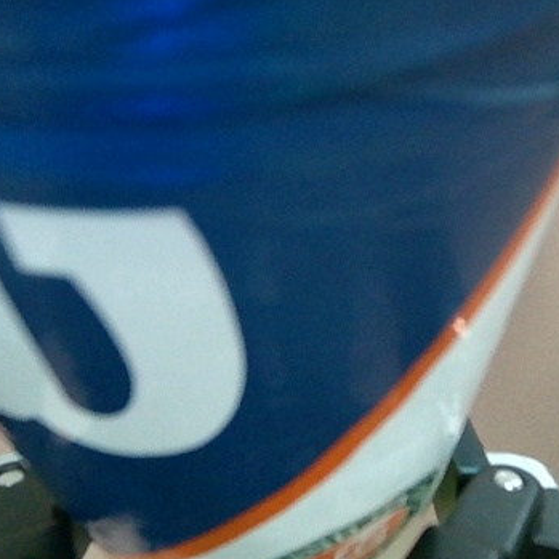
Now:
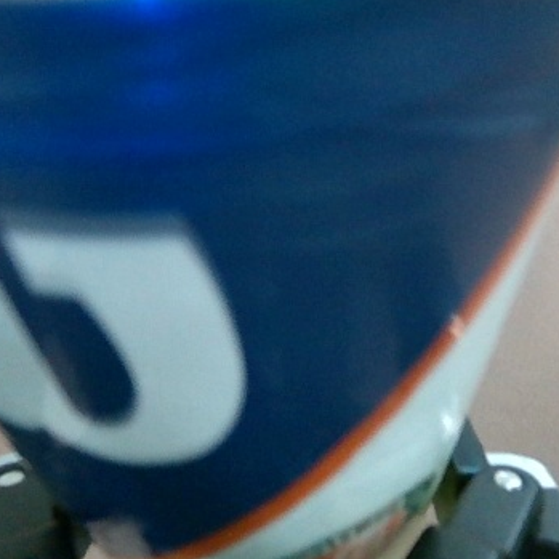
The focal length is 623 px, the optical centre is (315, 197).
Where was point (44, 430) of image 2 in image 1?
moved
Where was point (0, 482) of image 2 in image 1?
on the gripper
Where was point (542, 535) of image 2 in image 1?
on the gripper
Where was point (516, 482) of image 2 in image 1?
on the gripper
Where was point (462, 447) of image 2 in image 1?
on the gripper
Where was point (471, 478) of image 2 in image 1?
on the gripper
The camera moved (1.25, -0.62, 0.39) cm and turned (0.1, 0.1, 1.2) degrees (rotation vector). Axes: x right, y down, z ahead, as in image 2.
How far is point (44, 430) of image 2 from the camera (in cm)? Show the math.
Same point in image 1: it moved, so can't triangulate
Depth ≈ 12.0 cm
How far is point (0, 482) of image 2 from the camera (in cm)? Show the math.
Same point in image 1: it moves with the camera, so can't triangulate
Depth ≈ 11.1 cm
